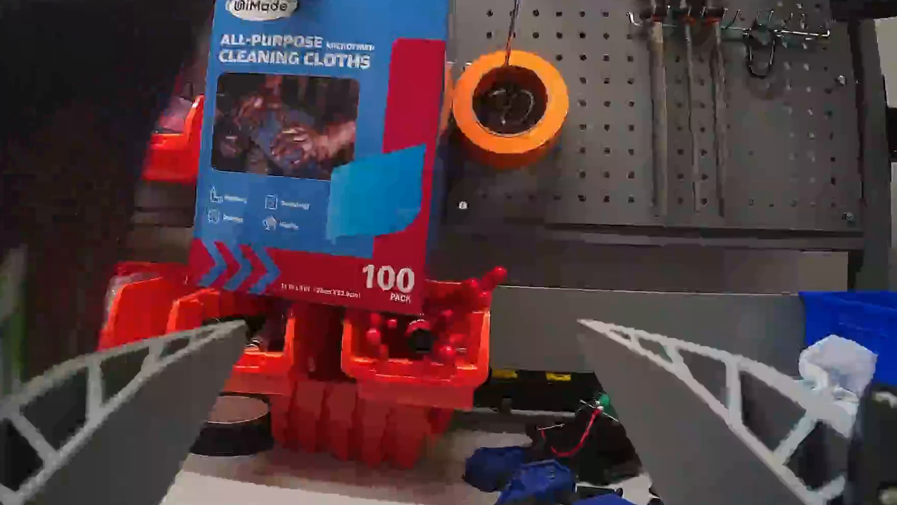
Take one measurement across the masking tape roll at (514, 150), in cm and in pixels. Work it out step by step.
Physical size ≈ 12.0 cm
Edge pixels: (490, 53), (534, 162)
Apparent size = sqrt((534 - 490)^2 + (162 - 53)^2) = 118 px
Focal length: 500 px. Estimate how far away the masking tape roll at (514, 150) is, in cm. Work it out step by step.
Depth = focal length * physical size / apparent size = 500 * 12.0 / 118 = 50.8 cm
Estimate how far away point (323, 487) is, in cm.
38.1
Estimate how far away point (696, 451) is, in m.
0.071
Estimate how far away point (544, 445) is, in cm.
43.2
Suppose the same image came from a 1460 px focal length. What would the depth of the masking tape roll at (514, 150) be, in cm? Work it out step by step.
Depth = focal length * physical size / apparent size = 1460 * 12.0 / 118 = 148.5 cm
